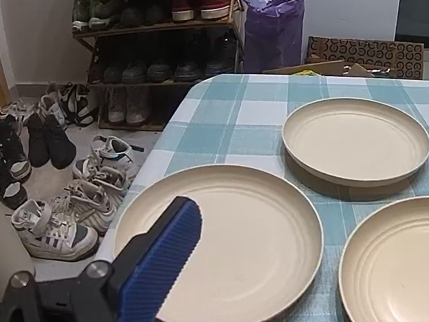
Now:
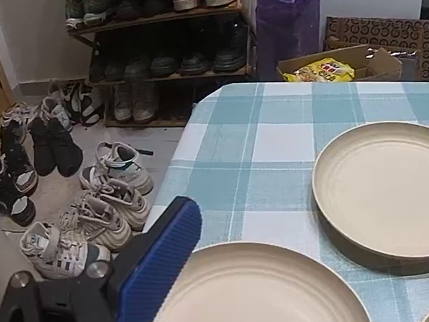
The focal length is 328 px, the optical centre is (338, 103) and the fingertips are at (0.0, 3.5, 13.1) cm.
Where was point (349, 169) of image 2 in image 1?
[313, 130]
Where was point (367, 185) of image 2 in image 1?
[327, 140]
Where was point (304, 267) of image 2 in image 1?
[269, 185]
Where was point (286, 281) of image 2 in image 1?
[255, 196]
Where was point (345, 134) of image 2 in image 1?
[310, 104]
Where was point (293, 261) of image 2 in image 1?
[261, 181]
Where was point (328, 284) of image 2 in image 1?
[287, 196]
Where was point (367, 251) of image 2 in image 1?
[322, 180]
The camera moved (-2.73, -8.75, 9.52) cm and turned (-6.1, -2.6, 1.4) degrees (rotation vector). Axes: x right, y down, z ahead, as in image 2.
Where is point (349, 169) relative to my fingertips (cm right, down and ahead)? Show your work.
Match in image 1: (313, 130)
Lens distortion: small
Without the rotation = (313, 130) rotated by (6.1, 2.6, -1.4) degrees = (328, 95)
Disparity in y = 95 − 169 = -74 px
Pixels from centre = 95 − 103 = -8 px
Depth = (focal length × move down − pixels from centre × move ahead) / disparity = (328 × (-8.75) − (-8) × 9.52) / (-74) = (-2870 − (-76.16)) / (-74) = -2793.84 / (-74) = 37.8 cm
Right of the camera = (x − centre x) × depth / focal length = (349 − 338) × 37.8 / 328 = 1.3 cm
Down from the camera = (y − centre y) × depth / focal length = (169 − 103) × 37.8 / 328 = 7.6 cm
From the fingertips = (right, down, depth) − fingertips = (1.3, 7.6, 37.8) − (0.0, 3.5, 13.1) = (1.3, 4.1, 24.7) cm
Between the fingers? no
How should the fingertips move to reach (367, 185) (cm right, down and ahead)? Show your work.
Match in image 1: (327, 140)
Lens distortion: small
Without the rotation = (327, 140) rotated by (6.1, 2.6, -1.4) degrees = (342, 105)
Disparity in y = 105 − 185 = -80 px
Pixels from centre = 105 − 103 = 2 px
Depth = (focal length × move down − pixels from centre × move ahead) / disparity = (328 × (-8.75) − 2 × 9.52) / (-80) = (-2870 − 19.04) / (-80) = -2889.04 / (-80) = 36.1 cm
Right of the camera ≈ 3.3 cm
Down from the camera ≈ 9.3 cm
From the fingertips = (right, down, depth) − fingertips = (3.3, 9.3, 36.1) − (0.0, 3.5, 13.1) = (3.3, 5.8, 23.0) cm
Between the fingers? no
